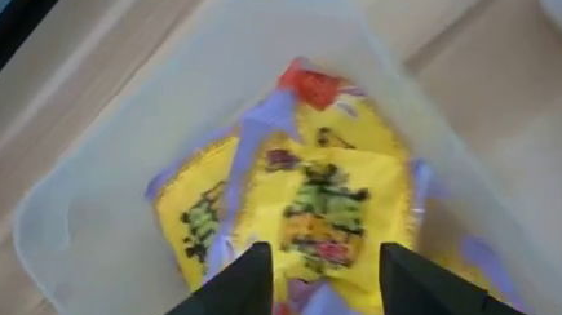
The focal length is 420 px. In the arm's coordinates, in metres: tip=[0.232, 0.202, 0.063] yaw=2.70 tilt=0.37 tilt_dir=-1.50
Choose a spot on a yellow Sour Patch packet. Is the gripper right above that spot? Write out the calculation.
Yellow Sour Patch packet: pixel (186, 189)
Spot straight below the gripper: (337, 241)
Error right in the image ~ -0.067 m
Error up in the image ~ 0.017 m
Image right, in the arm's axes = (cos(yaw), sin(yaw)) = (cos(2.70), sin(2.70)) = (-0.904, 0.427)
Image up, in the arm's axes = (-sin(yaw), cos(yaw)) = (-0.427, -0.904)
Move = error right * image right + error up * image up = -0.067 * (-0.904, 0.427) + 0.017 * (-0.427, -0.904) = (0.053, -0.044) m
Target = tip + move = (0.232, 0.202) + (0.053, -0.044) = (0.285, 0.158) m
Distance to move = sqrt(0.053**2 + (-0.044)**2) = 0.069 m
Lined up (within 0.02 m)? 0.069 >= 0.02, so no
